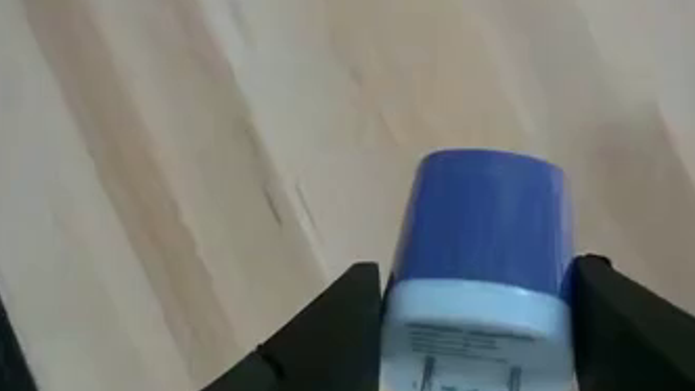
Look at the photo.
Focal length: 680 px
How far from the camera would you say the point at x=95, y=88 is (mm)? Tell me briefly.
The camera is separated from the point at x=95, y=88 by 292 mm.
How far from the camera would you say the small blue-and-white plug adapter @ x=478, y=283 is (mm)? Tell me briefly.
The camera is separated from the small blue-and-white plug adapter @ x=478, y=283 by 95 mm.
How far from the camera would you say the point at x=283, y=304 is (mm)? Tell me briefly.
The camera is separated from the point at x=283, y=304 by 269 mm.
